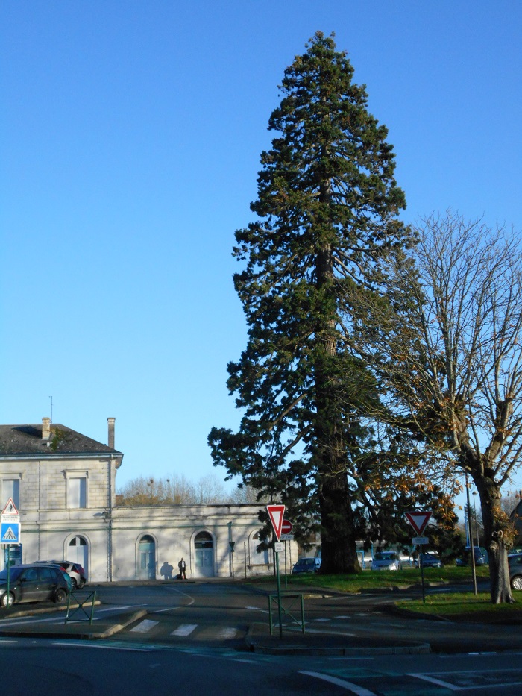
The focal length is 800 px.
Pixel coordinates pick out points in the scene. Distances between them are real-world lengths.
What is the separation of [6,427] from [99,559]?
13.3 metres

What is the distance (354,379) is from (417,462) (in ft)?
12.7

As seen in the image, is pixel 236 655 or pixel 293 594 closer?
pixel 236 655

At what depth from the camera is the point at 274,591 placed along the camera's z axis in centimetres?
3225

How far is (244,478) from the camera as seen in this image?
37.4 meters

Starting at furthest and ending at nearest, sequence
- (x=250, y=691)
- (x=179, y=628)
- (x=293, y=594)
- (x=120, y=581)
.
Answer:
1. (x=120, y=581)
2. (x=293, y=594)
3. (x=179, y=628)
4. (x=250, y=691)

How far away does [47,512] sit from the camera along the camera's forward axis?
58.4m

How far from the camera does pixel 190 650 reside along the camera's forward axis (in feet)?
51.7

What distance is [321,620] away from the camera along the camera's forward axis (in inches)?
843

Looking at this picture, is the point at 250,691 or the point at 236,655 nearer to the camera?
the point at 250,691

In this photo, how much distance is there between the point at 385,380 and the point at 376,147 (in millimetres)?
19767

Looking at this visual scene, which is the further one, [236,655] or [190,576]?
[190,576]

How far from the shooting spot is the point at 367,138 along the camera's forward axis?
39250mm

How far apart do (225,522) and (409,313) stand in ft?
132

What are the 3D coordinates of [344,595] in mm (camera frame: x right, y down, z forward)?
(3100, 9231, 29750)

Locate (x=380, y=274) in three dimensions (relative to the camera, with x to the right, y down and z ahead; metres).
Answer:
(4.21, -2.60, 28.08)

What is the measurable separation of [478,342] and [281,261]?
17.1 m

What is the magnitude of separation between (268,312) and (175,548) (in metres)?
28.2

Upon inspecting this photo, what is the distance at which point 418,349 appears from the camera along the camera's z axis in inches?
912

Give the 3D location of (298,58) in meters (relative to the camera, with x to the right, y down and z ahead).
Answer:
(1.93, -14.84, 40.94)

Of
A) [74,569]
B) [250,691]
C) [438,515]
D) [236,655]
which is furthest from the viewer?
[74,569]

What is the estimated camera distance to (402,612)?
22094mm

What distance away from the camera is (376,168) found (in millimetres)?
40000
